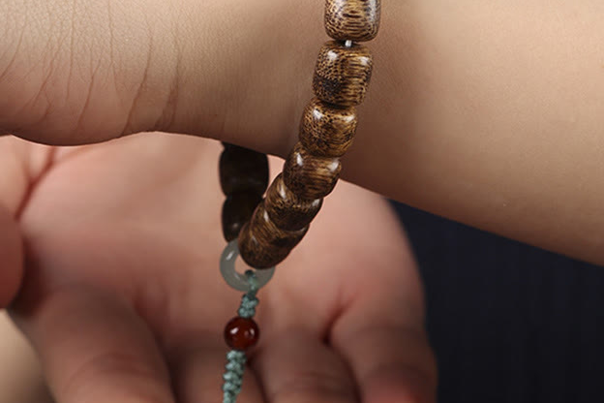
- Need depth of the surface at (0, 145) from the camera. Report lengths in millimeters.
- 340 mm
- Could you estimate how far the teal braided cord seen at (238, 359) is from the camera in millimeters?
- 271 mm
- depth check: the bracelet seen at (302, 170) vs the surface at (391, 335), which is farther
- the surface at (391, 335)
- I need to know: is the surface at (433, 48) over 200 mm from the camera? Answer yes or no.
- yes
